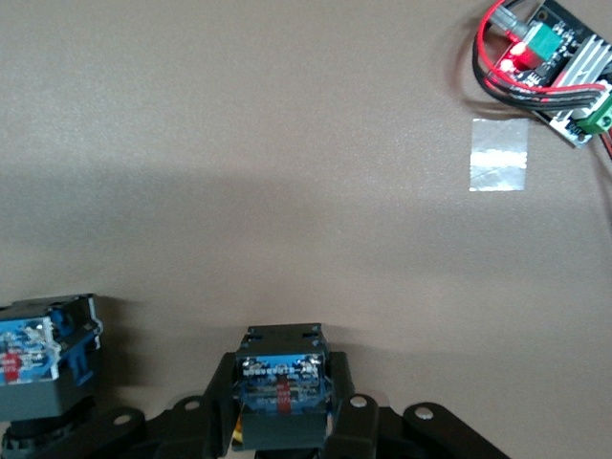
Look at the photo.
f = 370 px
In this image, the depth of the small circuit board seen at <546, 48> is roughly 13.6 cm.
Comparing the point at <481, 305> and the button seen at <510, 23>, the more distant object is the point at <481, 305>.
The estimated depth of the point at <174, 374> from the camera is 16.4 cm.
